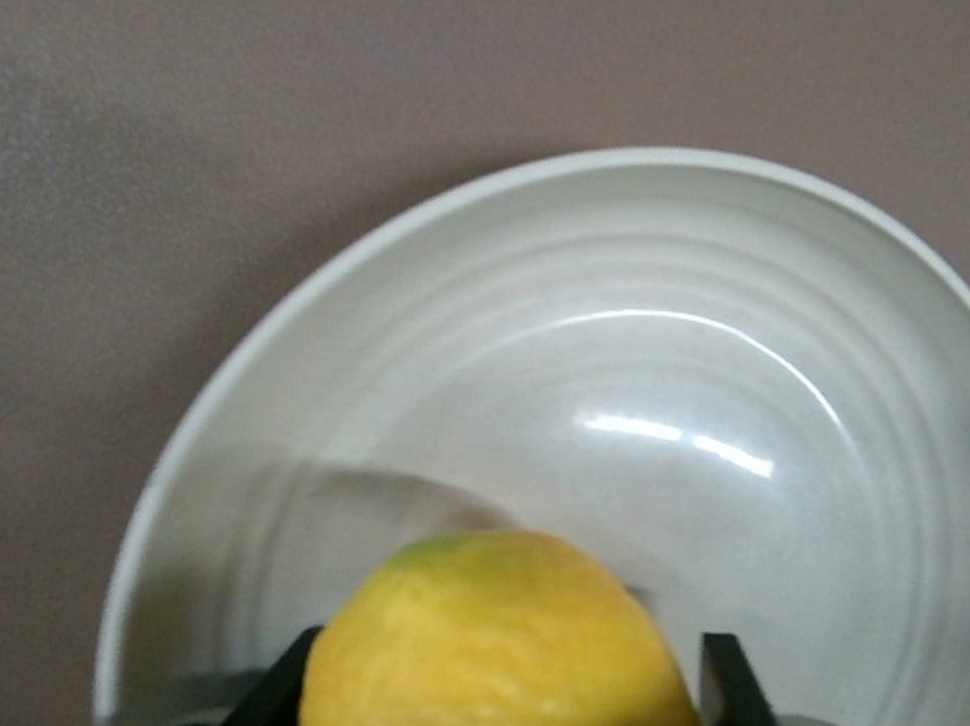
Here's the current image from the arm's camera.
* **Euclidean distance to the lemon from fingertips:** 63 millimeters
